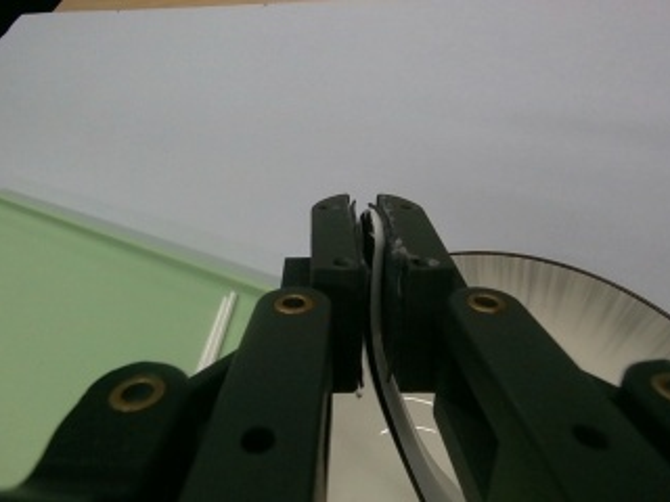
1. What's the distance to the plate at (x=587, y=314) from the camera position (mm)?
approximately 164 millimetres
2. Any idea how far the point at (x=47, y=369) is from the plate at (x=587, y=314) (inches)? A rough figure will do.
approximately 11 inches
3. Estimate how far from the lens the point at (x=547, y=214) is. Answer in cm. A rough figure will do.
approximately 21 centimetres
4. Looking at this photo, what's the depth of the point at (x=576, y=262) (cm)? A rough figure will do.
approximately 19 centimetres
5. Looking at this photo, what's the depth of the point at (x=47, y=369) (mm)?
approximately 272 millimetres
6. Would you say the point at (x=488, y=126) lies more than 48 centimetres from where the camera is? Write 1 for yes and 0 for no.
0
